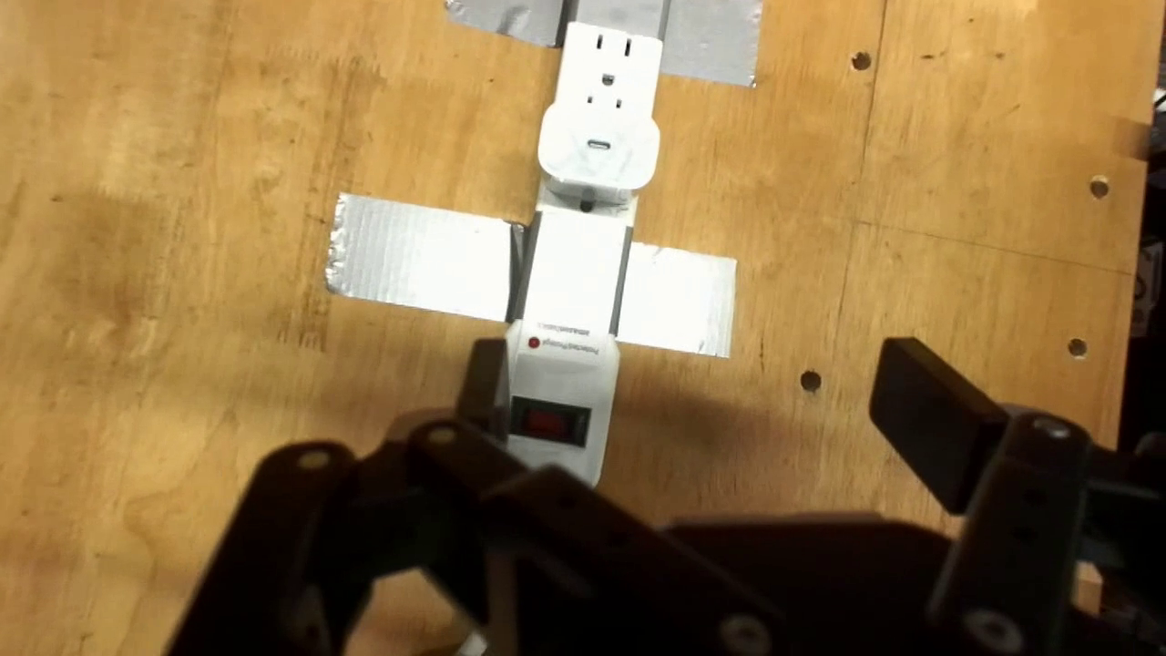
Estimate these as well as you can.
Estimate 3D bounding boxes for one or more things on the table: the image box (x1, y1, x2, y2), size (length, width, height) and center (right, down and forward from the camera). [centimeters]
- white power strip: [538, 22, 663, 204], [9.0, 4.3, 7.8], [0.8, -9.0, 28.7] cm

